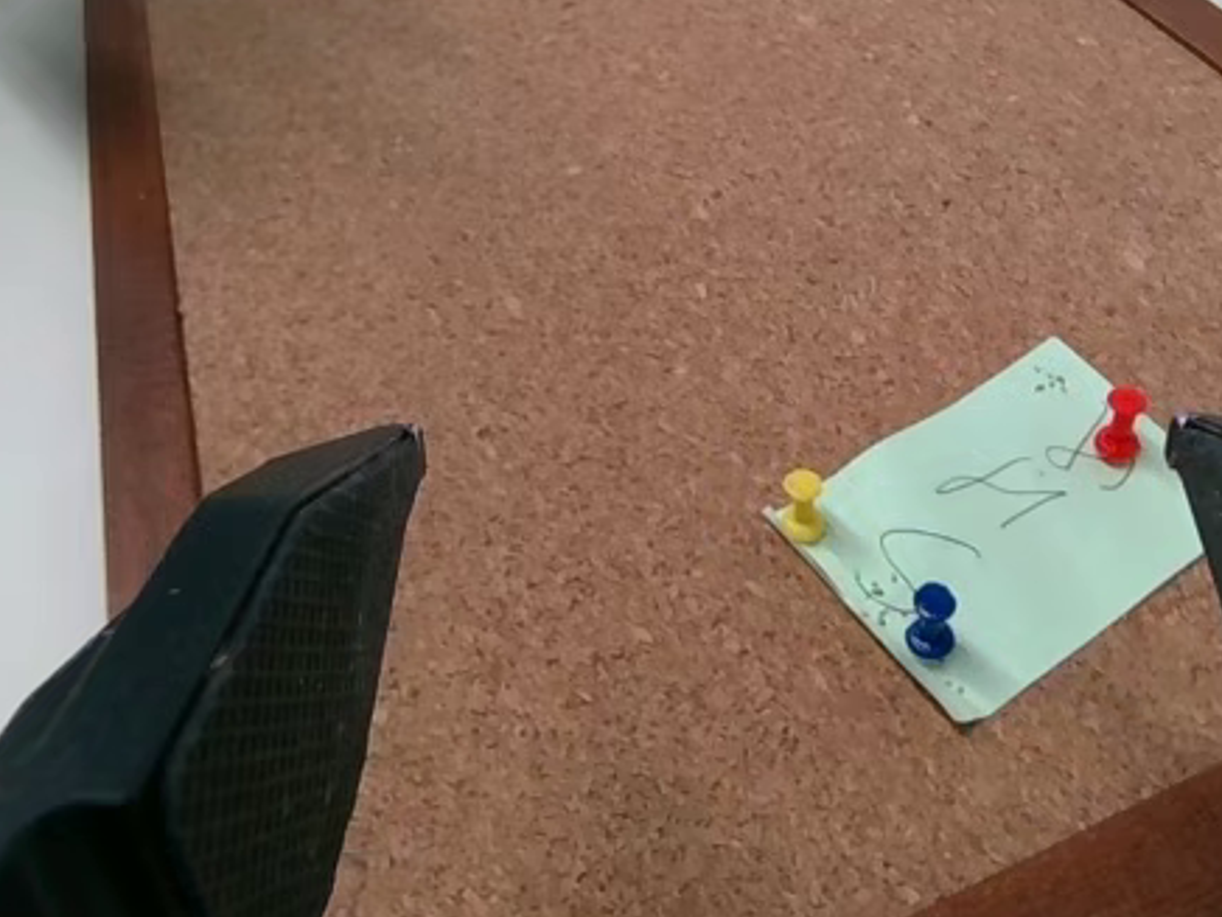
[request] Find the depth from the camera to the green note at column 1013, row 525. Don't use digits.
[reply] Nineteen centimetres.
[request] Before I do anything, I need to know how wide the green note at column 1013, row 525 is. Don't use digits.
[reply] Five centimetres.
